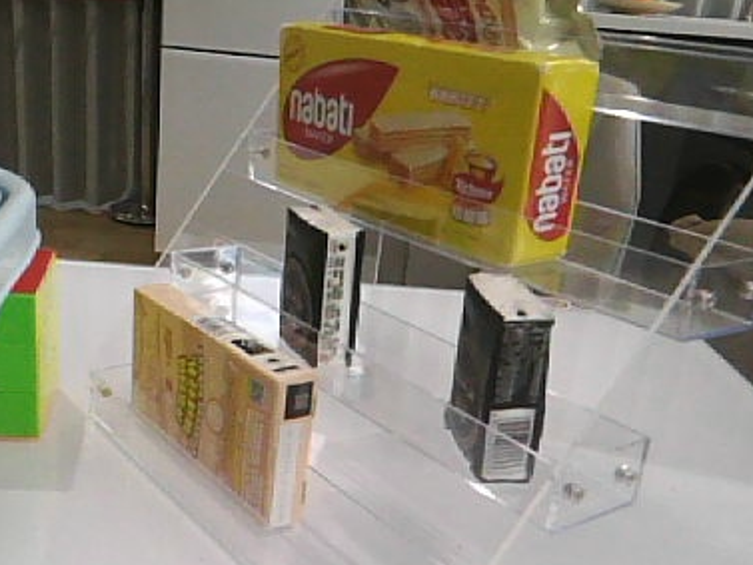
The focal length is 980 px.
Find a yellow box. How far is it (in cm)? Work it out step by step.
Pixel: (444, 140)
Opposite edges: (416, 235), (442, 41)
Span in the image = √((442 − 416)² + (235 − 41)²) = 196 px
Physical span ≈ 9.2 cm
Depth = focal length × physical span / span in the image = 980 × 9.2 / 196 = 46.0 cm
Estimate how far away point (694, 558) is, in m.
0.516
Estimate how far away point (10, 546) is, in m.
0.479
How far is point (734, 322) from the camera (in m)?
0.400
